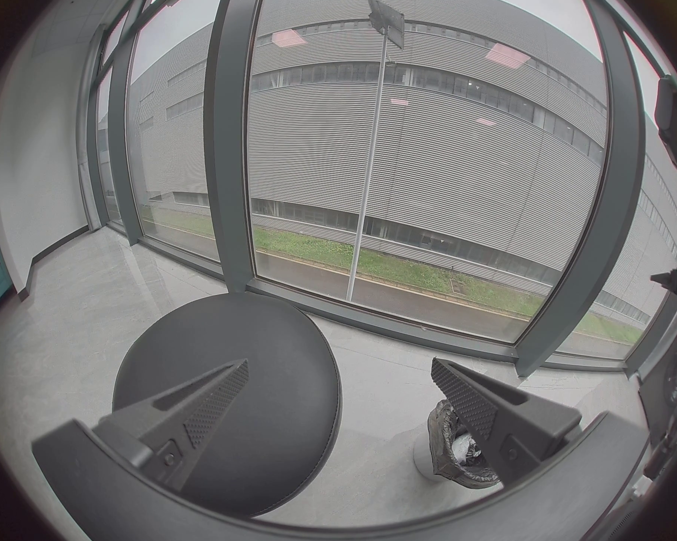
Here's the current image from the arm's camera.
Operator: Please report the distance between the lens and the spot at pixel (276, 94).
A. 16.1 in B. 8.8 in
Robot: A.
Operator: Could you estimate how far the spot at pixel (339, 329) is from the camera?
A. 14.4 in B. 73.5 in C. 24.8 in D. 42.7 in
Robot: C.
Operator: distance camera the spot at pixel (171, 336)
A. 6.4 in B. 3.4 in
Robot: A.
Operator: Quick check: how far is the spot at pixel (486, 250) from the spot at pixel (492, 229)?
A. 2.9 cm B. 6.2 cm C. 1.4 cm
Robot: B.
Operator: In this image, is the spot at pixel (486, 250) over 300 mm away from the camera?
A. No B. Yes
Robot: B.
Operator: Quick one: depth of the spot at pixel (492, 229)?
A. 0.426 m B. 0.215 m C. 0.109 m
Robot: A.
